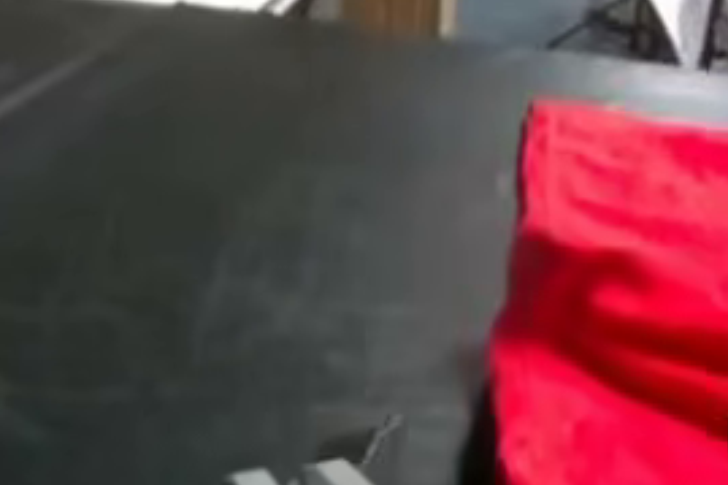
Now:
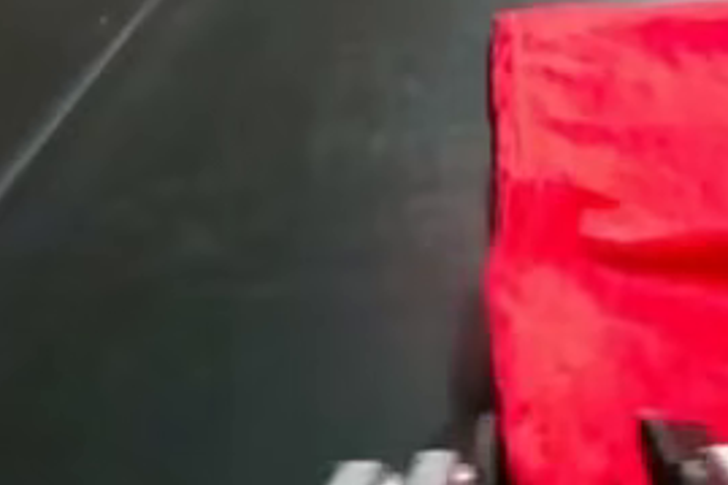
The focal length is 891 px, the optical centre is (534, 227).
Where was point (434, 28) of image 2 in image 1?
[398, 169]
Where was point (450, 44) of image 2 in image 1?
[414, 194]
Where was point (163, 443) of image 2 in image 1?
out of view
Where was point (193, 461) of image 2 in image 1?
out of view
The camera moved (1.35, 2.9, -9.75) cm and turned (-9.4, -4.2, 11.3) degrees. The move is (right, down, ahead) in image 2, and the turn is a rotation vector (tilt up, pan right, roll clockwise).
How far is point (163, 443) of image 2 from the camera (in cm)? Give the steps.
In image 1: out of view, so can't triangulate
Depth ≈ 27.5 cm
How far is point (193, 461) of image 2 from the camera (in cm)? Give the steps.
In image 1: out of view, so can't triangulate
Depth ≈ 26.8 cm
